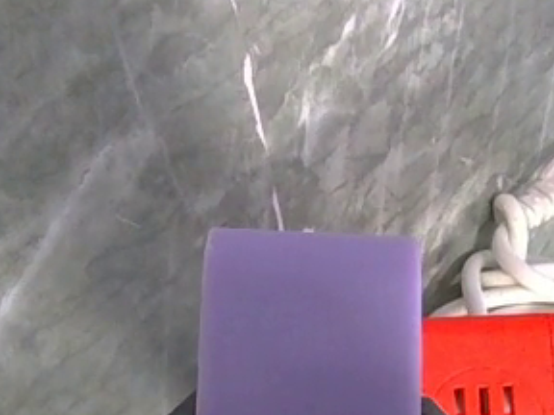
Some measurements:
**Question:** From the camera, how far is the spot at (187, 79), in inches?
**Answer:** 8.8 inches

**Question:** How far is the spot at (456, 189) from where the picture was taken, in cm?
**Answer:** 32.1 centimetres

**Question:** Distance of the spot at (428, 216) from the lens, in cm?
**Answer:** 31.2 centimetres

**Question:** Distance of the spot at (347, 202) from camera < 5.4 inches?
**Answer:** no

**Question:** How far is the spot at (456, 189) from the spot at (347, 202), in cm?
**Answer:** 6.3 centimetres

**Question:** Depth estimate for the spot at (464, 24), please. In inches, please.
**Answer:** 11.7 inches

